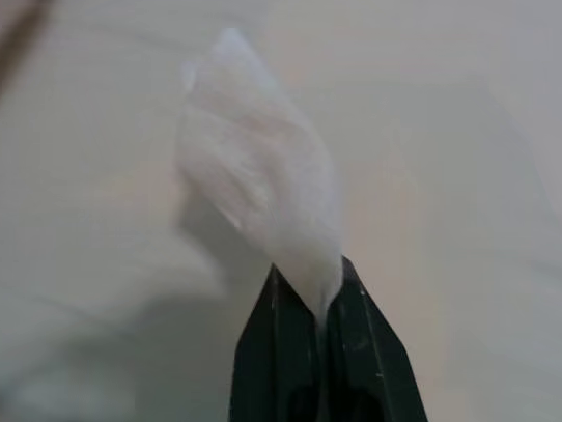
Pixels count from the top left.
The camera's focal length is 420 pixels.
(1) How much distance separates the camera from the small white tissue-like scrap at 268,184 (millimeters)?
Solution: Estimated at 80 millimeters.
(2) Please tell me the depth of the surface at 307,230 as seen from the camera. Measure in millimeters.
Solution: That's 77 millimeters.
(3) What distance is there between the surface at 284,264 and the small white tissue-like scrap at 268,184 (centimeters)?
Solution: About 1.5 centimeters apart.
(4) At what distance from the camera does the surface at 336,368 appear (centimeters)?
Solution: 7.0 centimeters or so.
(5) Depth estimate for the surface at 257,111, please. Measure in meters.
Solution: It's 0.094 meters away.
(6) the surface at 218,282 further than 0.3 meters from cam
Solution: no
